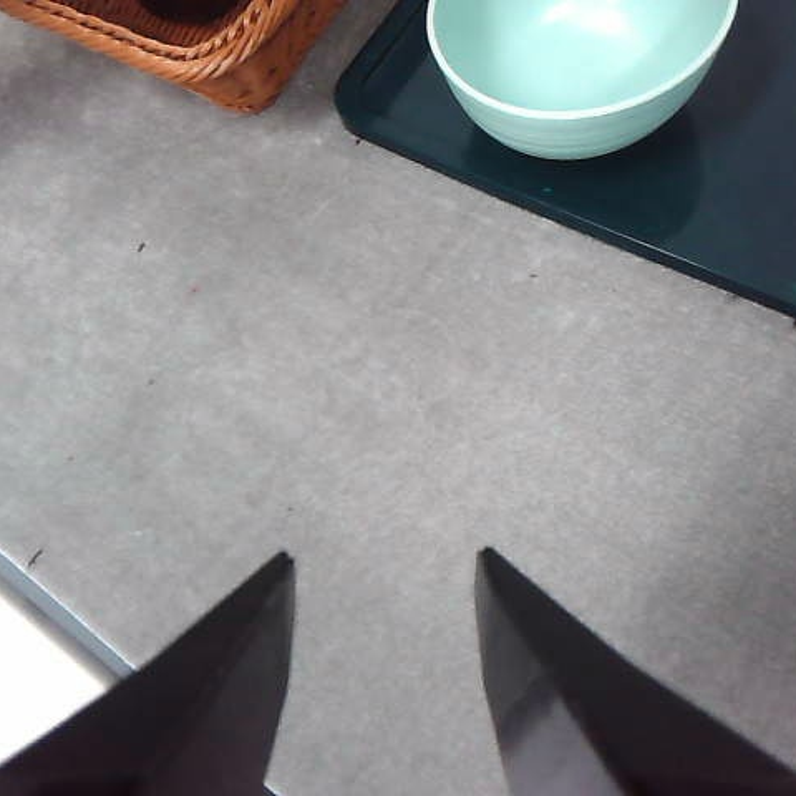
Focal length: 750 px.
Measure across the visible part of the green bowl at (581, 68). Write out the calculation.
Real size ~ 9.4 cm
Edge pixels: (446, 80), (702, 80)
Size in the image = 702 - 446 = 256 px
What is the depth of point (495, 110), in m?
0.283
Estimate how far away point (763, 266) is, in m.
0.296
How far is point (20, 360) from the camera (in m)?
0.372
